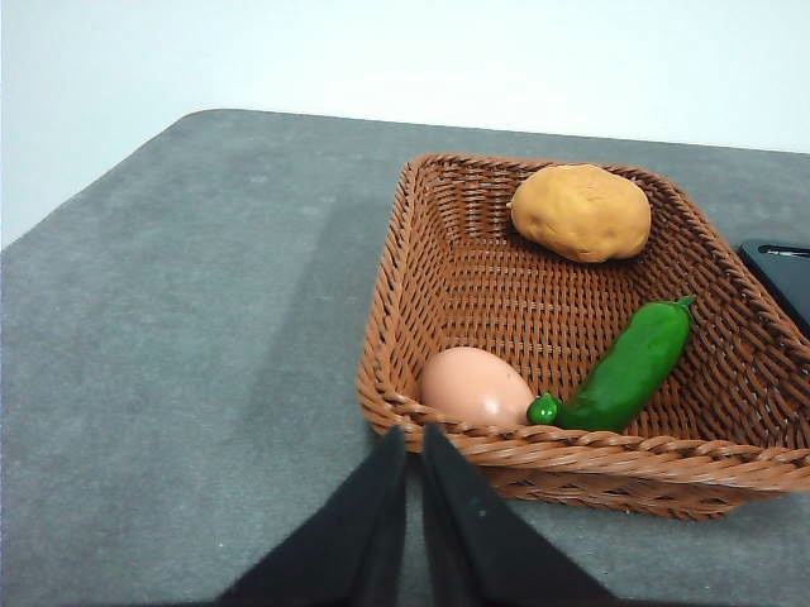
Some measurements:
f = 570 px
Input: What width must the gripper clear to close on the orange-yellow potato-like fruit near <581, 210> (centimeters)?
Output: Roughly 6 centimeters
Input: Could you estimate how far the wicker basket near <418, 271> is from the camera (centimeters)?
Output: Roughly 32 centimeters
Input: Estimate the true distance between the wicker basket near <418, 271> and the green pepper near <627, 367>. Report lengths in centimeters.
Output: Roughly 12 centimeters
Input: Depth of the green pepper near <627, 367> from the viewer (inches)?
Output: Roughly 11 inches
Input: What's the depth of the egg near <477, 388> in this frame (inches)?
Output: Roughly 9 inches
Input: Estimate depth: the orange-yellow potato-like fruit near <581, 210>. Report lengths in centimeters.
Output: Roughly 37 centimeters
